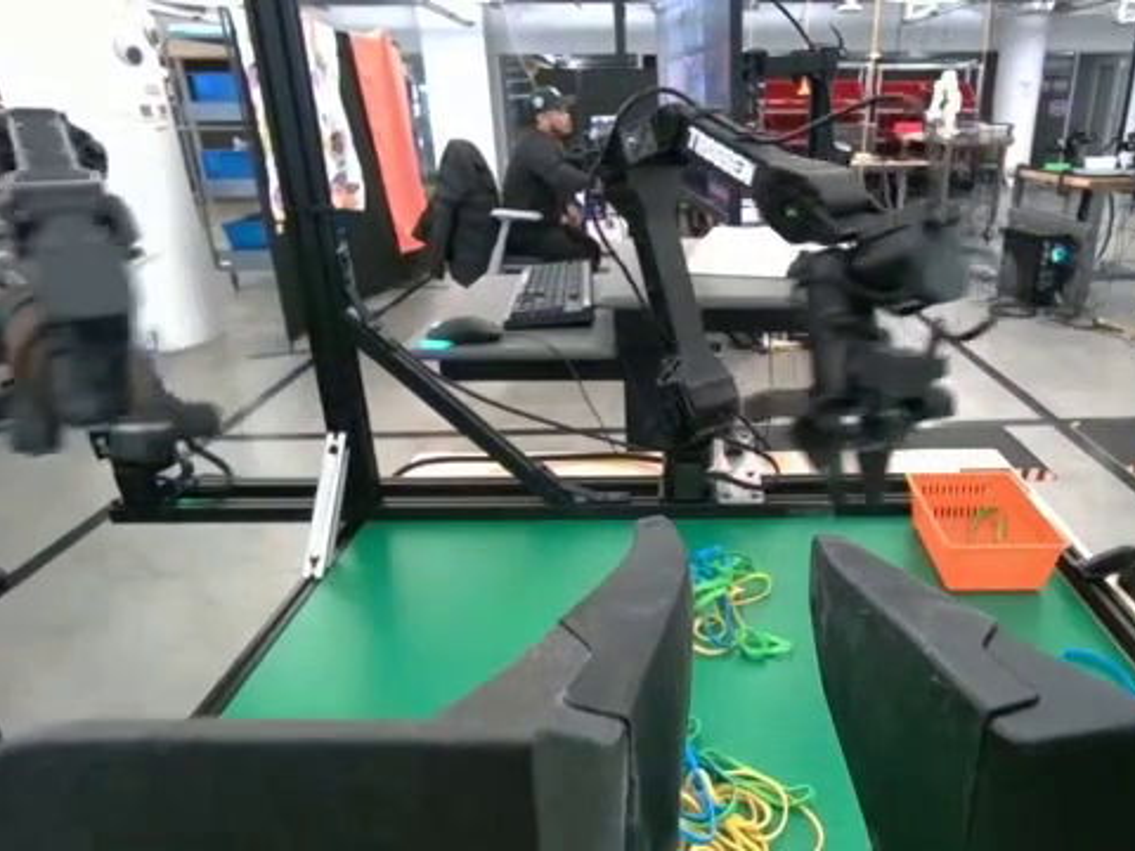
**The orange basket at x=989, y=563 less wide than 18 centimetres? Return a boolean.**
True

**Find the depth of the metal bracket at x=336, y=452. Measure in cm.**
~78.4 centimetres.

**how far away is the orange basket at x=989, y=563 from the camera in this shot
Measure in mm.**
~691 millimetres.

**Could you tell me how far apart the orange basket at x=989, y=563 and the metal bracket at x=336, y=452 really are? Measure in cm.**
~64.3 centimetres.

